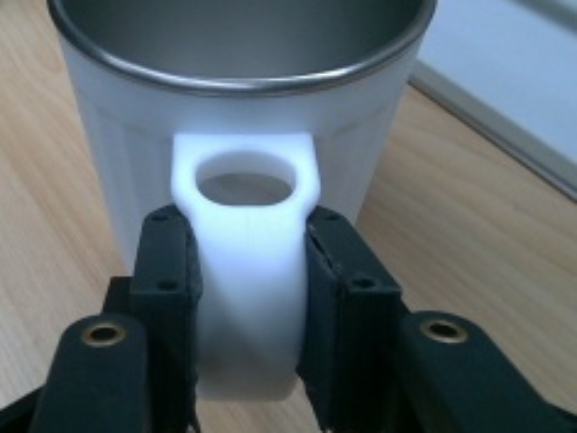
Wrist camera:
The camera sees the surface at column 563, row 211 at a depth of 0.224m.
The surface at column 509, row 138 is at a depth of 0.233m.
In the real scene, the surface at column 199, row 150 and the surface at column 145, row 294 are separated by 0.037m, point to point.
